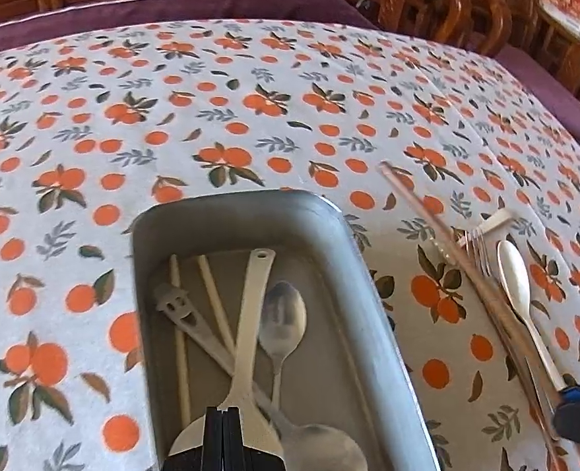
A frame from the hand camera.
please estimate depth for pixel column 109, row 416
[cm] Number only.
19
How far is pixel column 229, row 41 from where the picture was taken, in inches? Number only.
20
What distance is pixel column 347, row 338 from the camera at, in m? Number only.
0.25
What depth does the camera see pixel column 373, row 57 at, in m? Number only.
0.56
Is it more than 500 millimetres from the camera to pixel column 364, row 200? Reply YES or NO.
NO
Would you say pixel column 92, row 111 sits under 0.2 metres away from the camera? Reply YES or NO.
NO
